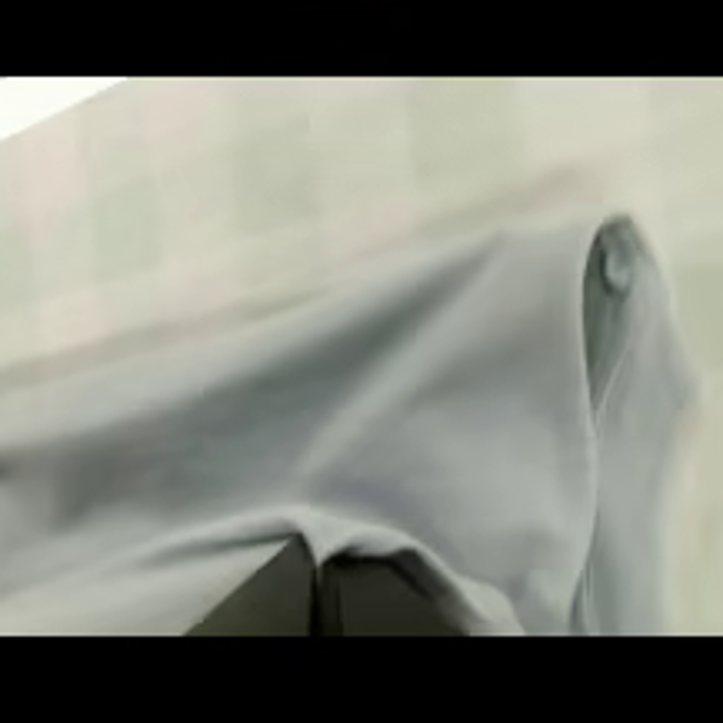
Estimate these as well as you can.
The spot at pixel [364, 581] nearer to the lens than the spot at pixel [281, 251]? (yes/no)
yes
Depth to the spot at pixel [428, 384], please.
It's 266 millimeters away.
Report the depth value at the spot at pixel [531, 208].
Depth: 257 millimeters.
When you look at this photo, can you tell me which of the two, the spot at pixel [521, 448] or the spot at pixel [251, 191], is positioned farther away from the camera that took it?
My answer is the spot at pixel [251, 191].
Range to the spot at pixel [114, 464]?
Its depth is about 327 millimeters.
